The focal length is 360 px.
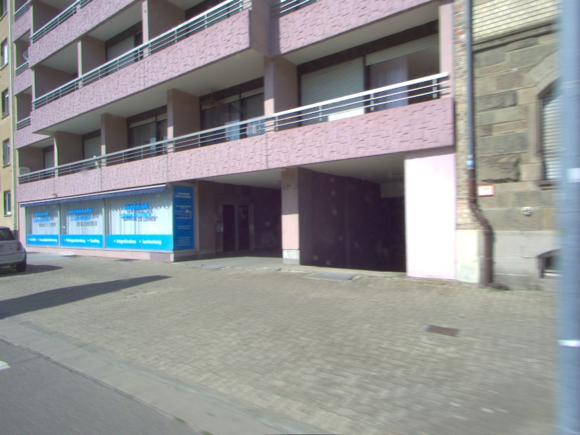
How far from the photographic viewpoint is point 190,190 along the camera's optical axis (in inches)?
502

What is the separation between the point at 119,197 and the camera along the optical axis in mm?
14337

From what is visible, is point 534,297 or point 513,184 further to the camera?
point 513,184

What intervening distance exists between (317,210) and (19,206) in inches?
715

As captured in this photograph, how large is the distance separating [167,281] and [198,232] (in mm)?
4287

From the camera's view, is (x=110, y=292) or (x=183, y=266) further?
(x=183, y=266)

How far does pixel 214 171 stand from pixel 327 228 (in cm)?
401

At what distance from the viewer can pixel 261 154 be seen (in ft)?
31.5

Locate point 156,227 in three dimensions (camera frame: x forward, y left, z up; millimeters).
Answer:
(12962, 4782, -364)

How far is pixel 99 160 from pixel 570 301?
52.6ft

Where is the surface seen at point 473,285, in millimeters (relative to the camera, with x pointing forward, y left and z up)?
(6493, -3438, -1227)

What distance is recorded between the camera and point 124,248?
13892 millimetres

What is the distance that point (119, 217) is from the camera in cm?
1441

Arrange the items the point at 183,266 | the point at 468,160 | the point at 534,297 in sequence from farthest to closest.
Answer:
the point at 183,266 > the point at 468,160 > the point at 534,297

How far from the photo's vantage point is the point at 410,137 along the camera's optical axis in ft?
23.8

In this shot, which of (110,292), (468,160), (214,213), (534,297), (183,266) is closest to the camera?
(534,297)

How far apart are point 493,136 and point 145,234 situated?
11339mm

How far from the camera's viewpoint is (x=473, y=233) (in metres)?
6.64

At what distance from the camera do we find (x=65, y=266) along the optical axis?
38.8 feet

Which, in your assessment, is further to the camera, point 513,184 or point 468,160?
point 468,160

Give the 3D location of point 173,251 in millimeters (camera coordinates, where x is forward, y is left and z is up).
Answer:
(12062, 3880, -1101)

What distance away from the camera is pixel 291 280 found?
783 cm

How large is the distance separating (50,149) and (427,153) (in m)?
21.1
